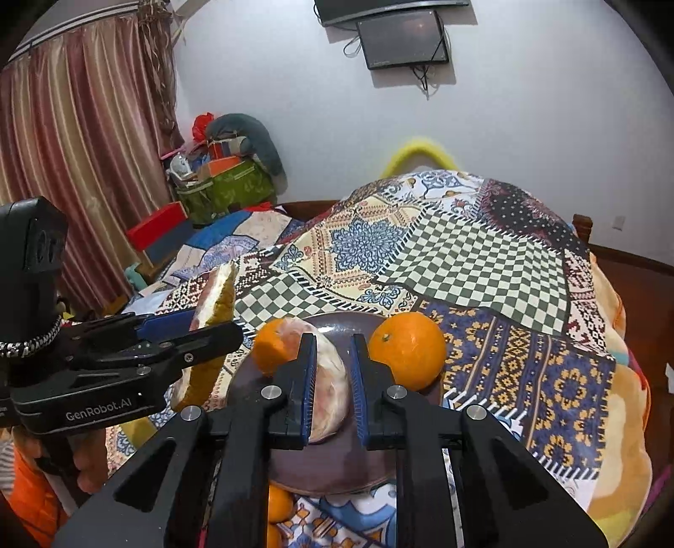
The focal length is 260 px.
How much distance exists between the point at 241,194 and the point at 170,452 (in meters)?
1.60

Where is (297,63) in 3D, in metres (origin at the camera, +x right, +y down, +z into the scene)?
(-0.177, -1.206, 1.069)

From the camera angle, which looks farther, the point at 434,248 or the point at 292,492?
the point at 434,248

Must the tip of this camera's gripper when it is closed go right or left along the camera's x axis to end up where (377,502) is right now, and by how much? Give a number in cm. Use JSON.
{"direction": "right", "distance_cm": 3.3}

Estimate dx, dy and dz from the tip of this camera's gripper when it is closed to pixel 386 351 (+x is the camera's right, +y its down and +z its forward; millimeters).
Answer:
(42, 17, 60)

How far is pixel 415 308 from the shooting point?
0.30 metres

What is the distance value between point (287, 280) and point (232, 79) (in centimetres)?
171.6

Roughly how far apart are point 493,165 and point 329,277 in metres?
1.17

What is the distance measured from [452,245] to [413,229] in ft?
0.24

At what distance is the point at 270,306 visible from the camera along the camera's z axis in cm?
33.8

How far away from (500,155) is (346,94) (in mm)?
836

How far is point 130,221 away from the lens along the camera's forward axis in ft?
4.57

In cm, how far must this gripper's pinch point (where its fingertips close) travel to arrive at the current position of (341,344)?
12.9

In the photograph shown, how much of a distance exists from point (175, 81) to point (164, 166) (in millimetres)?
773

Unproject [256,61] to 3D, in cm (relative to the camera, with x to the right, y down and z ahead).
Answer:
(-44.1, -133.4, 112.6)

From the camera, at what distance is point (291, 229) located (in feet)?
3.10

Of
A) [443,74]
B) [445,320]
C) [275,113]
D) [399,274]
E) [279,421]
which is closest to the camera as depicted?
[279,421]

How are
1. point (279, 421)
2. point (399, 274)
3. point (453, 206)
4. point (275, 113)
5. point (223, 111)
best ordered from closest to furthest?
point (279, 421) < point (399, 274) < point (453, 206) < point (275, 113) < point (223, 111)

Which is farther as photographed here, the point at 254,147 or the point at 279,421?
the point at 254,147

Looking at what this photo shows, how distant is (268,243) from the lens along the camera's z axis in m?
0.91

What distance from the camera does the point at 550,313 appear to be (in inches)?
8.84

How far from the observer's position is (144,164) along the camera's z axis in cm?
131.6

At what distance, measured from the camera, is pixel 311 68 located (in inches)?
42.02

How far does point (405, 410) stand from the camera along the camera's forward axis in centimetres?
6.9

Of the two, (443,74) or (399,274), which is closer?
(399,274)

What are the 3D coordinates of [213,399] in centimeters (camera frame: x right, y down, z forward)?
(-11.8, 12.2, 22.8)

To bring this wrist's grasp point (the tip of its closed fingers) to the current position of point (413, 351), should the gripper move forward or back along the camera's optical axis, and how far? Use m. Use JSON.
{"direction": "forward", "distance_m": 0.049}
